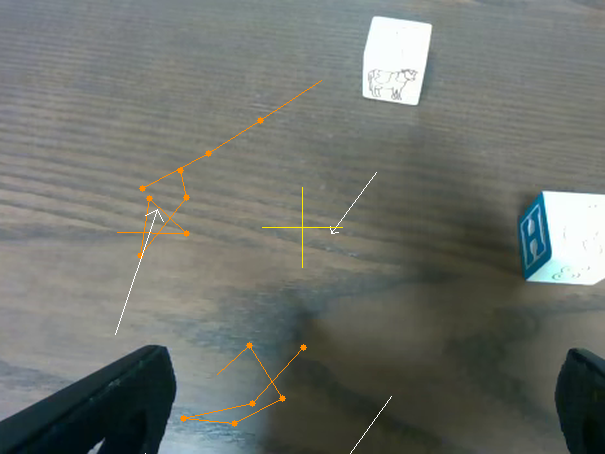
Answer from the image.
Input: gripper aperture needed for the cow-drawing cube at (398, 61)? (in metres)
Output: Around 0.031 metres across.
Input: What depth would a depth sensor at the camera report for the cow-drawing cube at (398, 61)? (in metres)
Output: It's roughly 0.202 metres from the lens.
